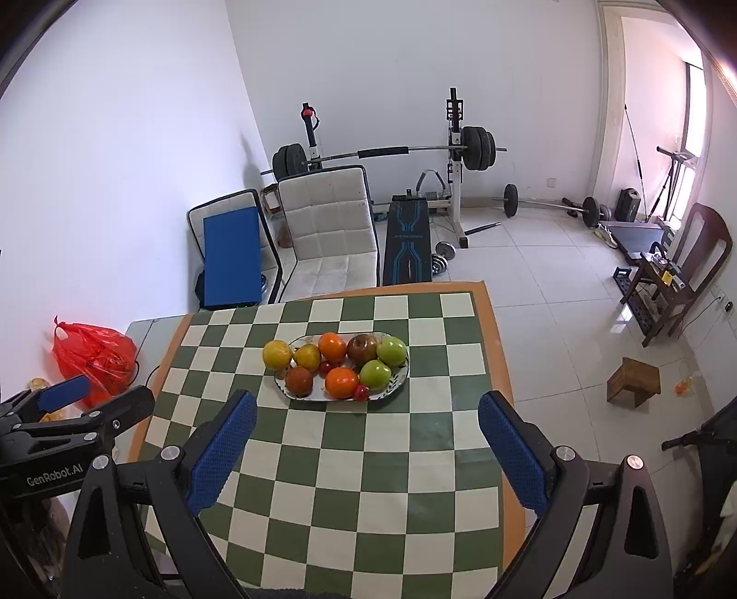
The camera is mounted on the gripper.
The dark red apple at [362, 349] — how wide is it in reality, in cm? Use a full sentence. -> The span of the dark red apple at [362, 349] from edge to edge is 5.9 cm.
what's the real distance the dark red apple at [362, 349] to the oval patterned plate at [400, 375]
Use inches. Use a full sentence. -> The distance separating the dark red apple at [362, 349] and the oval patterned plate at [400, 375] is roughly 3.5 in.
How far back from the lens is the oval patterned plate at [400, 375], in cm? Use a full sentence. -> From the lens, the oval patterned plate at [400, 375] is about 53.0 cm away.
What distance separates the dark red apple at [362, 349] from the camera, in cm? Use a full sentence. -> The distance between the lens and the dark red apple at [362, 349] is 53.5 cm.
